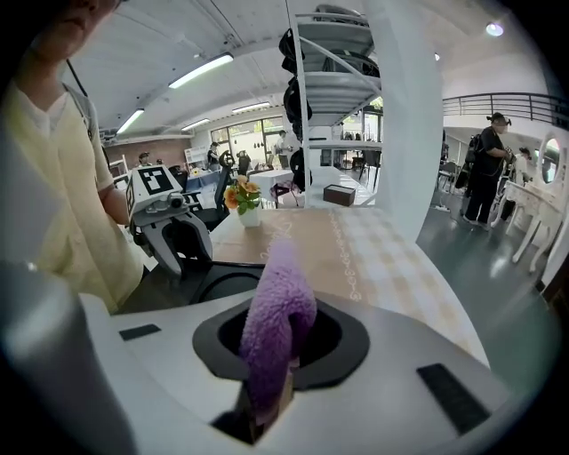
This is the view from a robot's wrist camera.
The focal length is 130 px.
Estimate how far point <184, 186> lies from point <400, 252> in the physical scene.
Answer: Point <400, 252> and point <184, 186> are 2.673 meters apart.
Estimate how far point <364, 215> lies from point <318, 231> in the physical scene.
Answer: Point <318, 231> and point <364, 215> are 0.182 meters apart.
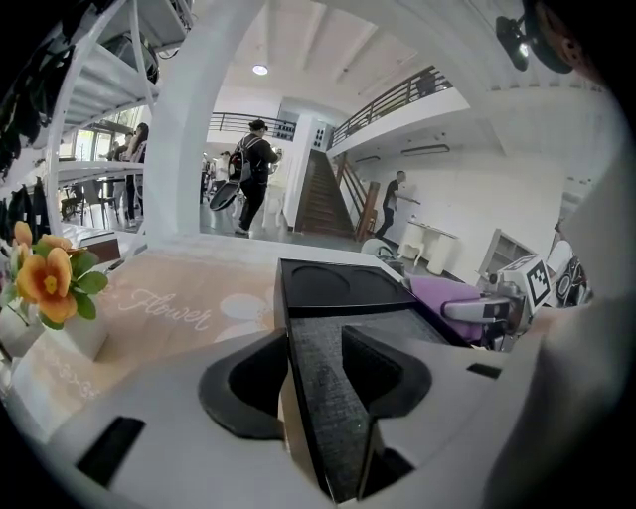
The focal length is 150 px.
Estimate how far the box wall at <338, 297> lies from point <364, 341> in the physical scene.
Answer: Point <364, 341> and the box wall at <338, 297> are 0.083 meters apart.
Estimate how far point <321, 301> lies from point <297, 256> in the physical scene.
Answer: Point <297, 256> and point <321, 301> are 0.312 meters apart.
